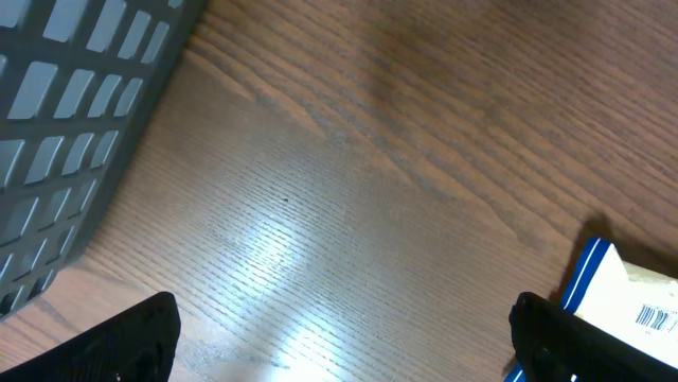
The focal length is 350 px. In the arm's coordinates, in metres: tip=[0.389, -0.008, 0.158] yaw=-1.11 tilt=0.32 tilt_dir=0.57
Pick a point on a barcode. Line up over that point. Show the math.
Barcode: at (655, 317)
Going straight down, the gripper lands at: (348, 206)
Offset right in the image ≈ 0.234 m
Offset up in the image ≈ -0.082 m
Image right, in the arm's axes = (cos(yaw), sin(yaw)) = (cos(-1.11), sin(-1.11)) = (0.445, -0.896)
Image up, in the arm's axes = (-sin(yaw), cos(yaw)) = (0.896, 0.445)
Move = offset right * image right + offset up * image up = 0.234 * (0.445, -0.896) + (-0.082) * (0.896, 0.445) = (0.031, -0.246) m
Target = tip + move = (0.389, -0.008) + (0.031, -0.246) = (0.420, -0.254) m
Distance to move = sqrt(0.031^2 + (-0.246)^2) = 0.248 m
Lined up before the move (within 0.02 m)? 0.248 >= 0.02, so no
